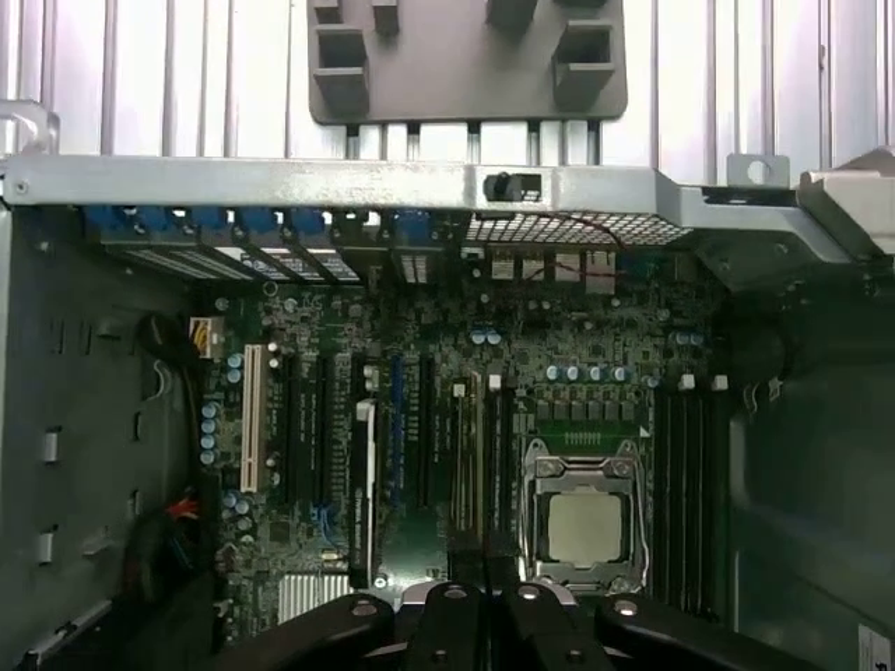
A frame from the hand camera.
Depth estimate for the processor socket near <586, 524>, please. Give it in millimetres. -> The processor socket near <586, 524> lies at roughly 329 mm from the camera.
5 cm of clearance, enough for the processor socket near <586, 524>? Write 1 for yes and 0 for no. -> 0
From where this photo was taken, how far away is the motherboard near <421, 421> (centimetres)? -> In this image, the depth of the motherboard near <421, 421> is roughly 32.6 cm.
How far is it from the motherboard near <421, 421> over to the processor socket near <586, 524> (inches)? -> The distance from the motherboard near <421, 421> to the processor socket near <586, 524> is 4.6 in.
